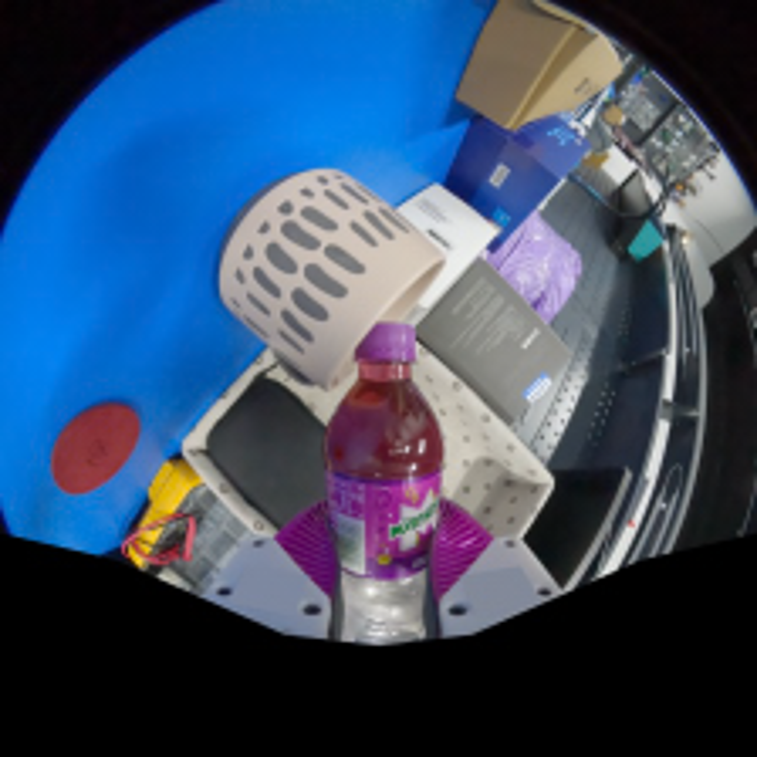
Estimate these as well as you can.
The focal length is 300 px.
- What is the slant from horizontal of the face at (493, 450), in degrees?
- 88 degrees
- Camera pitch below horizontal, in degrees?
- 1 degree
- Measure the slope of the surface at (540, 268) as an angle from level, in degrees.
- 84 degrees
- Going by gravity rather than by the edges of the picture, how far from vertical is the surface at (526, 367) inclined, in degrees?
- 2 degrees
